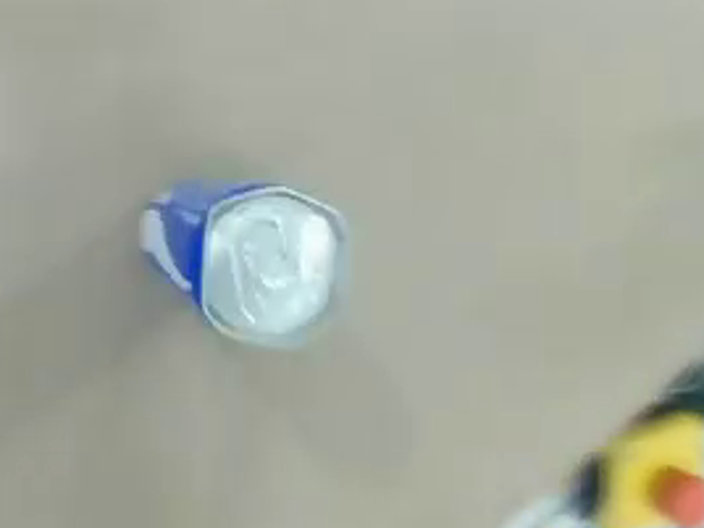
1. At what distance from the camera does the can at (253,258) appear? Tell me briefly.
29.6 cm, roughly.
2. how far away is the surface at (497,363) from the can at (253,258)
Tell me briefly.
Just about 22.0 cm.
3. What distance is the surface at (547,256) from the camera at? Tell me briefly.
Estimated at 48.6 cm.
4. For the log: distance between the surface at (269,224) and the surface at (98,111)? Tell me briefly.
Around 14.5 cm.
